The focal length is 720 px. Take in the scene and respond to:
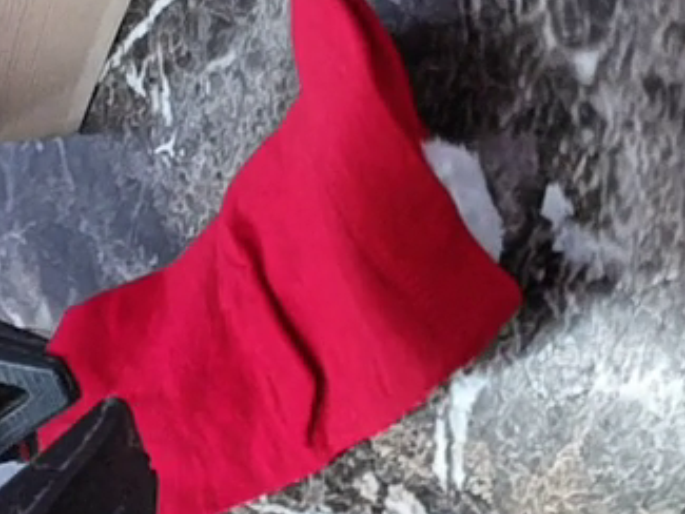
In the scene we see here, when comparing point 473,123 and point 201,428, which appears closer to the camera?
point 473,123

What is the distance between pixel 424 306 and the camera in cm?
13.3

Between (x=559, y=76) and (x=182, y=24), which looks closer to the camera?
(x=559, y=76)

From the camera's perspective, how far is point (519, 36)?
4.71 inches

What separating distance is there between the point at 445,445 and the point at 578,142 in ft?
0.244

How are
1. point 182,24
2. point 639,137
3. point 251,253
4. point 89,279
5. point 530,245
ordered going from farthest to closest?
point 89,279 > point 182,24 > point 251,253 > point 530,245 > point 639,137

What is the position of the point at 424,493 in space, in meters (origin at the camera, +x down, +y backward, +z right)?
(0.056, -0.162, 0.018)

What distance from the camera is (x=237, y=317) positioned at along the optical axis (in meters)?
0.195

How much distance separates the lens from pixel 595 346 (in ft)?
0.389

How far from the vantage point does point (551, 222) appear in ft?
0.400

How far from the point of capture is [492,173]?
5.15 inches

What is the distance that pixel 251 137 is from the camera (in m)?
0.194

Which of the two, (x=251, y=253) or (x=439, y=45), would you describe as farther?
(x=251, y=253)

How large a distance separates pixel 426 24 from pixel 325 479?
0.407 ft

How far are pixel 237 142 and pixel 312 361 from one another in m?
0.067

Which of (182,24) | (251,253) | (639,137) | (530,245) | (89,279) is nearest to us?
(639,137)

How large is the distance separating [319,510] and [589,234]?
0.408ft

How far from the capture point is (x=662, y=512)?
4.43 inches

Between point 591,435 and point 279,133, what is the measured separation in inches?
3.82

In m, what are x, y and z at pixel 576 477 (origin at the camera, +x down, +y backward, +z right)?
(0.042, -0.127, 0.043)

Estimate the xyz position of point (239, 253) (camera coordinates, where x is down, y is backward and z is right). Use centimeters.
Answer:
(-0.1, -18.7, -2.7)

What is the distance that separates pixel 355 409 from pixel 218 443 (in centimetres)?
5.8

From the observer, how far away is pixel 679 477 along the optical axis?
0.109 m
